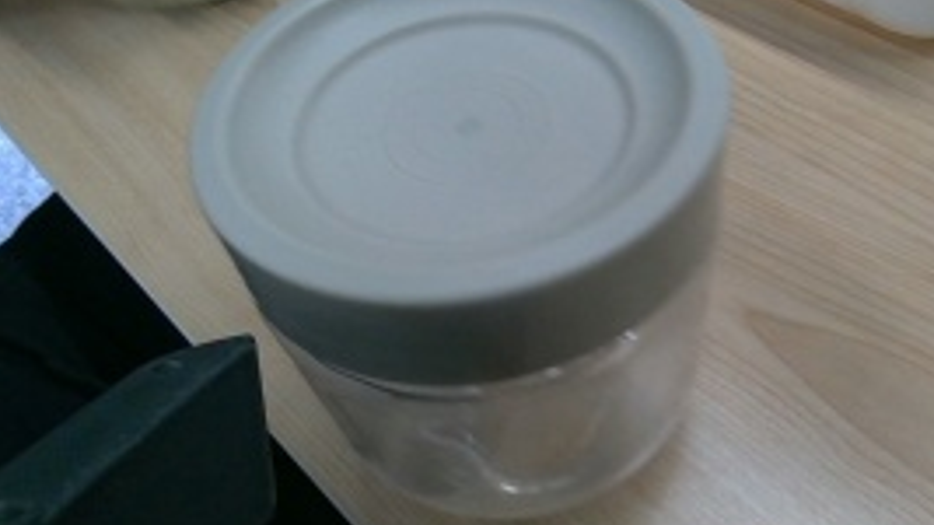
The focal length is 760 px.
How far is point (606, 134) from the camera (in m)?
0.112
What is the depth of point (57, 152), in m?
0.240
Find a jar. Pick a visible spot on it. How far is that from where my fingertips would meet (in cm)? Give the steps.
Where the fingertips would meet: pixel (629, 362), depth ≈ 11.2 cm
Jar: pixel (467, 232), depth ≈ 10.4 cm
Forward = object depth − fingertip depth = 10.4 − 11.2 = -0.8 cm
Right of the fingertips ≈ -2.3 cm
Down from the fingertips ≈ -1.8 cm
Total distance = √(forward² + right² + down²) = √((-0.8)² + (-2.3)² + (-1.8)²) = 3.0 cm
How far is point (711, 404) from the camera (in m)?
0.175
